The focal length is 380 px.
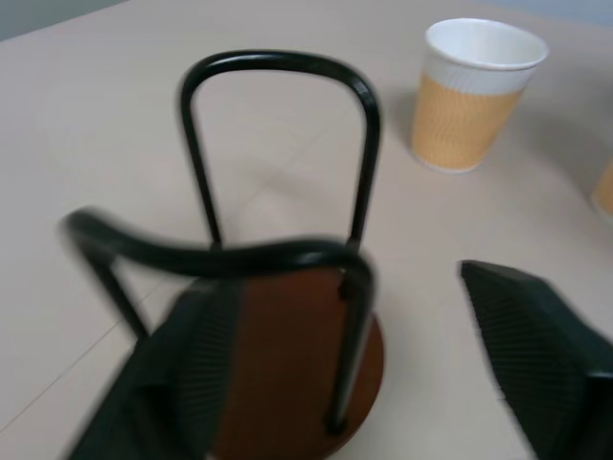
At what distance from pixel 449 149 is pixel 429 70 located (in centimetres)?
5.8

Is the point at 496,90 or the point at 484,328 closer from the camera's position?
the point at 484,328

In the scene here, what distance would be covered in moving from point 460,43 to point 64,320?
295mm

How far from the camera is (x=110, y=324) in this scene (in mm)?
198

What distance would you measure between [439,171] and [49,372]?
273 mm

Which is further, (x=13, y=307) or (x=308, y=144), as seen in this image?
(x=308, y=144)

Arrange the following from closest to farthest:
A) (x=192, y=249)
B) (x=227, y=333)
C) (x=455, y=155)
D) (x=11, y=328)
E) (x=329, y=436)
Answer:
(x=192, y=249) → (x=227, y=333) → (x=329, y=436) → (x=11, y=328) → (x=455, y=155)

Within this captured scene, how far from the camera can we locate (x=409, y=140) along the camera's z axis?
0.308m

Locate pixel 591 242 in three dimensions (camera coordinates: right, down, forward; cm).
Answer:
(18.5, 0.7, 24.2)

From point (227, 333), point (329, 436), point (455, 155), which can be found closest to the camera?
point (227, 333)

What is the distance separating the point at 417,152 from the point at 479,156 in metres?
0.045

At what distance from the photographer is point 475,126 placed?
0.250m

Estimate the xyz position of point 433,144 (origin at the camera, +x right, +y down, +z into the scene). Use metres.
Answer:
(0.091, -0.063, 0.270)

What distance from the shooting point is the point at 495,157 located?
297mm

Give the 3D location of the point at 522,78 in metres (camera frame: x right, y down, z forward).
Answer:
(0.130, -0.092, 0.224)

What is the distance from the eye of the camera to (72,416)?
0.554 ft

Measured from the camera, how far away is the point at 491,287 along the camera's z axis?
0.280ft

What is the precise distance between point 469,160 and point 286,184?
0.135m

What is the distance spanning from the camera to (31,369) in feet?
0.595

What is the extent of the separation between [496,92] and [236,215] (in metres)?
0.180

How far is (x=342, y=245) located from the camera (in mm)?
71

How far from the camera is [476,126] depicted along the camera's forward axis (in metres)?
0.250

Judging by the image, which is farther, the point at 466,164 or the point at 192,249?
the point at 466,164
